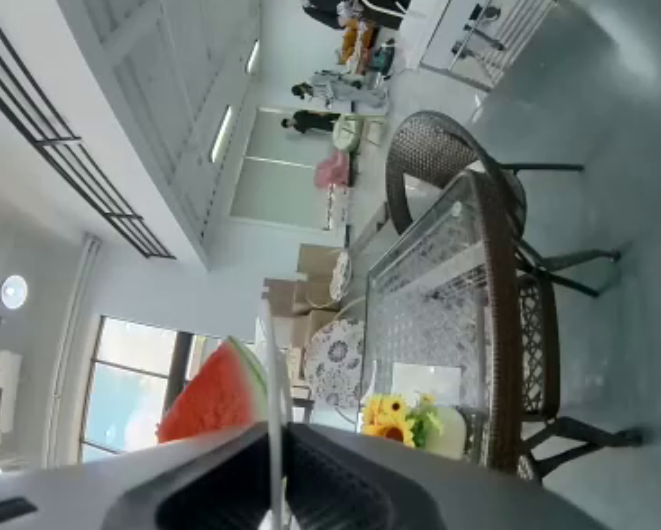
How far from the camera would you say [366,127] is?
4658mm

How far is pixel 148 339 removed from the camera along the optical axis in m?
3.88

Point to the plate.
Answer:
[267,356]

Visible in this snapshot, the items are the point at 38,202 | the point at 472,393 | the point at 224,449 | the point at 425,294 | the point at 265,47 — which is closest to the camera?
the point at 224,449

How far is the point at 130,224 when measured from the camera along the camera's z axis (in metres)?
3.16

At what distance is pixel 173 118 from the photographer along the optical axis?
8.797 feet

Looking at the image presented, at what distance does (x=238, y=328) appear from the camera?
4.20m

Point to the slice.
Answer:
(218, 393)

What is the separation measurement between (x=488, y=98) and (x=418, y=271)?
54.69 inches

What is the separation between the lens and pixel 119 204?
2.72 meters

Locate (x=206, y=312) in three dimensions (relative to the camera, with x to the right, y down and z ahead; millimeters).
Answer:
(-2041, 784, 4140)

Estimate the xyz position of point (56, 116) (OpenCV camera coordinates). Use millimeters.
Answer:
(-2159, -1297, 1417)

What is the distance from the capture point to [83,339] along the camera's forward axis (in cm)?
336.2

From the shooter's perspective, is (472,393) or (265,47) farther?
(265,47)

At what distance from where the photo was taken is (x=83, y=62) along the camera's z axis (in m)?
1.00

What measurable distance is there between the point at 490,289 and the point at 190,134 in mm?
3949

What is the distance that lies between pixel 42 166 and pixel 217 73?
2.88 m

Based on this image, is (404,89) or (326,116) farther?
(326,116)

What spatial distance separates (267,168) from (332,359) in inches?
188.99
